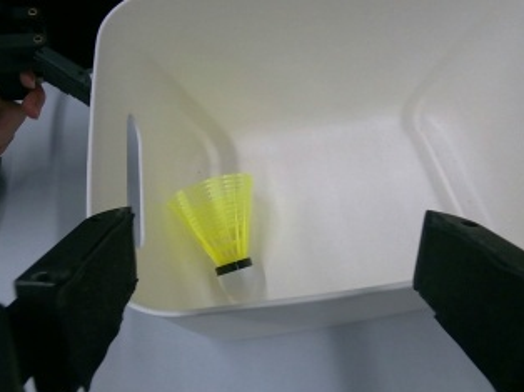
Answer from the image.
| yellow shuttlecock position in the image | x=222, y=227 |
